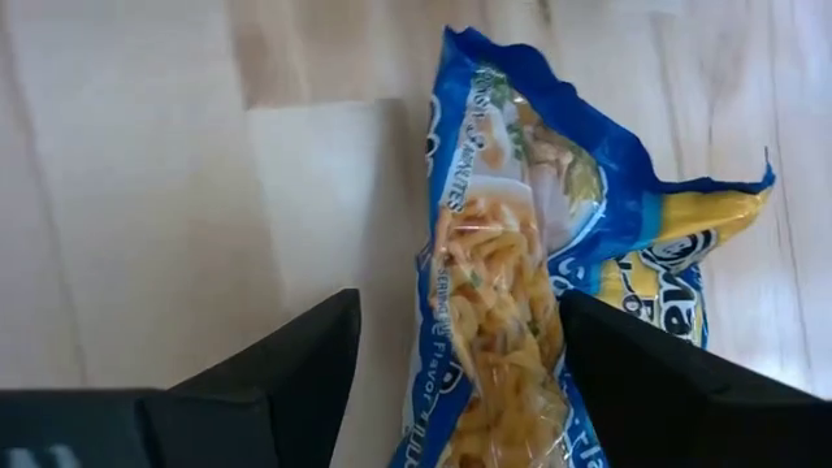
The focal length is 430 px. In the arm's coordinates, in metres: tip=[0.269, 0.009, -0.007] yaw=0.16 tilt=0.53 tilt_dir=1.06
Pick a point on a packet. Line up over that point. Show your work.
Packet: at (559, 219)
Spot straight below the gripper: (464, 311)
Offset right in the picture ≈ 0.019 m
Offset up in the picture ≈ 0.022 m
Picture right, in the arm's axes = (cos(yaw), sin(yaw)) = (cos(0.16), sin(0.16)) = (0.987, 0.159)
Picture up, in the arm's axes = (-sin(yaw), cos(yaw)) = (-0.159, 0.987)
Move = offset right · picture right + offset up · picture up = 0.019 · (0.987, 0.159) + 0.022 · (-0.159, 0.987) = (0.015, 0.025) m
New position = tip + move = (0.269, 0.009) + (0.015, 0.025) = (0.284, 0.034) m
Distance to move = √(0.015² + 0.025²) = 0.029 m
Lined up to begin with (within 0.02 m)? 0.029 ≥ 0.02, so no
